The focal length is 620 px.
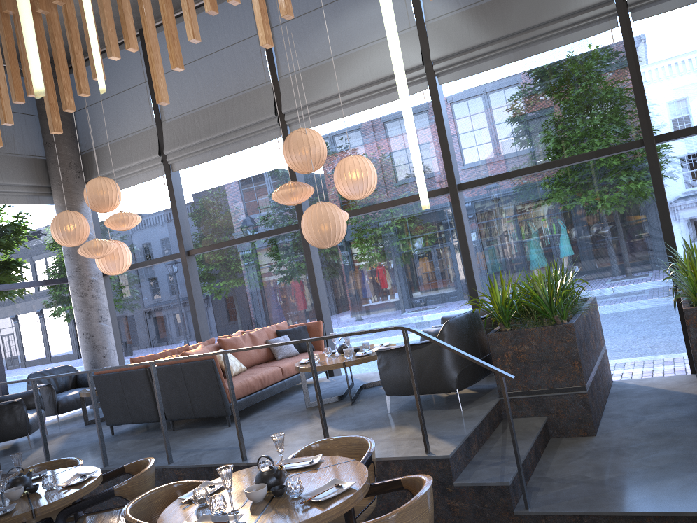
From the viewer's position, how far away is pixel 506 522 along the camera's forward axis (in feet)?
12.5

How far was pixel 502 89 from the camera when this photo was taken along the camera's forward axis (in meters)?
6.99

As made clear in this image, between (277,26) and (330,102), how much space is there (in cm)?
132

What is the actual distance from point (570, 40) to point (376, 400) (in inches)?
166

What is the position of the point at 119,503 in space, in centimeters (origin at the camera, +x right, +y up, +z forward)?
(-197, -208, 536)

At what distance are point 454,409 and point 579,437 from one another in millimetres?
995

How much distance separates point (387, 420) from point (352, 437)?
1.20 metres

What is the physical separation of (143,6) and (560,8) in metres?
4.13

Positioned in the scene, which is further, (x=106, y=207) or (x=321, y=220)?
(x=106, y=207)

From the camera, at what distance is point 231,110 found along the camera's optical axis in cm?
845

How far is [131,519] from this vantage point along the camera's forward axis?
3.31 m

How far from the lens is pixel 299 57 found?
7.93m

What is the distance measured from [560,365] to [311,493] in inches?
106

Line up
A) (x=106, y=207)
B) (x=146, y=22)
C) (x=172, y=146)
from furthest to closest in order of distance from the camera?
1. (x=172, y=146)
2. (x=106, y=207)
3. (x=146, y=22)

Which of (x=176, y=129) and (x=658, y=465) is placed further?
(x=176, y=129)

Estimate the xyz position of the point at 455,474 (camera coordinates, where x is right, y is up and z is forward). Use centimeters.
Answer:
(69, -137, 400)

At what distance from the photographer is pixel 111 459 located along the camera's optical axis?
5675mm

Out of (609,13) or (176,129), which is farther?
(176,129)

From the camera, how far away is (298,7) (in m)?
7.91

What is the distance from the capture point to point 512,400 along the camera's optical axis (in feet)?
16.9

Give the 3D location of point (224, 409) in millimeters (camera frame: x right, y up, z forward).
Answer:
(-1206, -1442, 6068)

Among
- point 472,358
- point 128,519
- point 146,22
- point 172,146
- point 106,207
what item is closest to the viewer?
point 128,519

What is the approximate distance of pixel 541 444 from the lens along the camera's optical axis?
15.5ft
